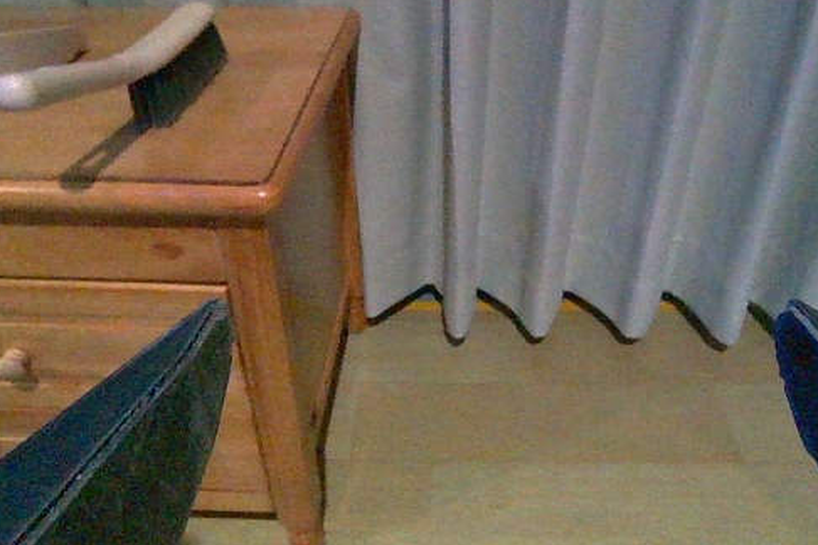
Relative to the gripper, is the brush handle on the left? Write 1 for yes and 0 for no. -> 1
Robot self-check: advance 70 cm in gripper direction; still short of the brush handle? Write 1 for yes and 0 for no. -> 0
